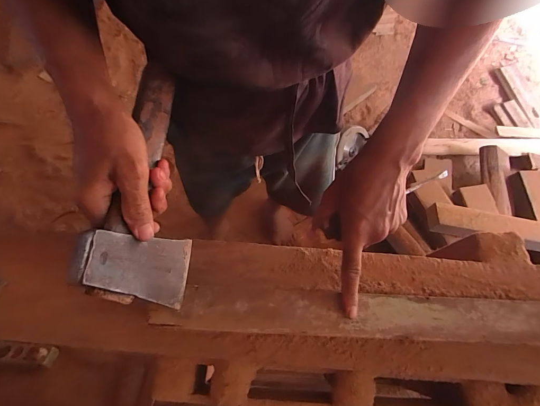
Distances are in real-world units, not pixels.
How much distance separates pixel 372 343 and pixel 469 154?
1.240 m

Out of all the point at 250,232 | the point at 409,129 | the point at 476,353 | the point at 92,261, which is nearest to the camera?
the point at 92,261

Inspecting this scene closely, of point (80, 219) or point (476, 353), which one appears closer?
point (476, 353)

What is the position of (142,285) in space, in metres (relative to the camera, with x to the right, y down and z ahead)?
(-0.124, 0.081, 0.290)

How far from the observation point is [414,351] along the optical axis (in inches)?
15.20

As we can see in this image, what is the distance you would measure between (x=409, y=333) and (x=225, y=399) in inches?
9.66

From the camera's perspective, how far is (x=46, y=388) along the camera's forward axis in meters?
0.941

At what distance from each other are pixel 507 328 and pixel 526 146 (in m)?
1.285

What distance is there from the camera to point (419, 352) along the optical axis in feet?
1.267

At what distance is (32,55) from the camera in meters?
1.545

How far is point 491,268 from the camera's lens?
42.6 centimetres

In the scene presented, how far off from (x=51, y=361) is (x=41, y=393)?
0.099 m

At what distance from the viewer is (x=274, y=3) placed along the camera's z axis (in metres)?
0.225

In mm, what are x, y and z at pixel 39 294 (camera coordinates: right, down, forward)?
(-325, 129, 423)

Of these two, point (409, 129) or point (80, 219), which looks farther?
point (80, 219)

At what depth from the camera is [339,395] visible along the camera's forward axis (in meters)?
0.391

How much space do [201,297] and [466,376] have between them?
34.7 cm

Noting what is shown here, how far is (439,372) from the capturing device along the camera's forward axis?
1.229 feet

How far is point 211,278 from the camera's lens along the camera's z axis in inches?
16.93

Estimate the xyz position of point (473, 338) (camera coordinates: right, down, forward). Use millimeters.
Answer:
(217, 145, 311)

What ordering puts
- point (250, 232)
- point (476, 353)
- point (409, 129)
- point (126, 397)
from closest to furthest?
point (409, 129) → point (476, 353) → point (126, 397) → point (250, 232)

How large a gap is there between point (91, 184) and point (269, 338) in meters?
0.284
